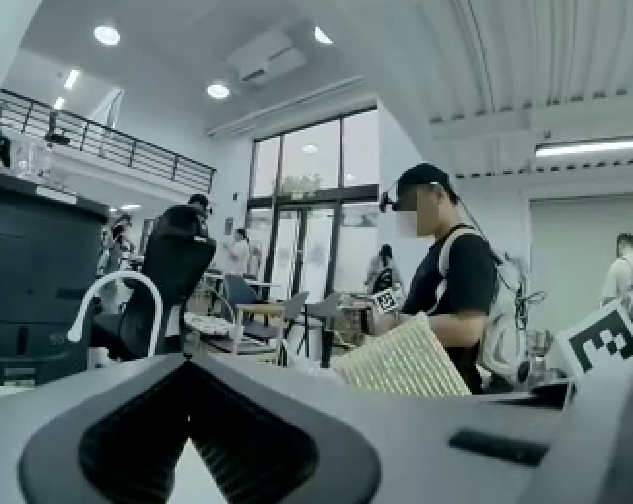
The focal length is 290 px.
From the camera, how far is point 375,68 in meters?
2.07

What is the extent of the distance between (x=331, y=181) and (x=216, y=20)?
3721 millimetres

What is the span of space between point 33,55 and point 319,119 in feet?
20.03

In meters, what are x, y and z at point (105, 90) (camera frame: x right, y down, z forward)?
(-4.095, -3.414, 4.352)

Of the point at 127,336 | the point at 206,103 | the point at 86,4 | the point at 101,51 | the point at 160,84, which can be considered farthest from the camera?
the point at 206,103

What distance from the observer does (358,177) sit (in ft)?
19.17

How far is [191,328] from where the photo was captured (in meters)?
1.72

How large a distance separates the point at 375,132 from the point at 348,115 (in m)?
0.74

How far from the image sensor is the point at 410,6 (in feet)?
5.59

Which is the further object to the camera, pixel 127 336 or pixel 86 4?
pixel 86 4

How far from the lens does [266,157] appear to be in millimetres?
6769

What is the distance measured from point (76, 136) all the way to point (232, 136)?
379.0 cm

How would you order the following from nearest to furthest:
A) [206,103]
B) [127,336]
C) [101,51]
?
[127,336], [101,51], [206,103]

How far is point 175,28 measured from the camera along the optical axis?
376.5 centimetres

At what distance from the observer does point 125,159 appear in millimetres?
5068

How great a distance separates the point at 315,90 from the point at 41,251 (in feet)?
19.03

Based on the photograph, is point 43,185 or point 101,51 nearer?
point 43,185

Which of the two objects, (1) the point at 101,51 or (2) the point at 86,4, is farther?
(1) the point at 101,51

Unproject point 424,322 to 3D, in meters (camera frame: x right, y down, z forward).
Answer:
(0.095, 0.061, 0.272)

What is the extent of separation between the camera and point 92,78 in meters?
3.99

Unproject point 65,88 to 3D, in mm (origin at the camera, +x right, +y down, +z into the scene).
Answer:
(-4639, -3263, 3670)

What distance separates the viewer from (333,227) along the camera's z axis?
19.589 feet

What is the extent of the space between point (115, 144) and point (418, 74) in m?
5.66
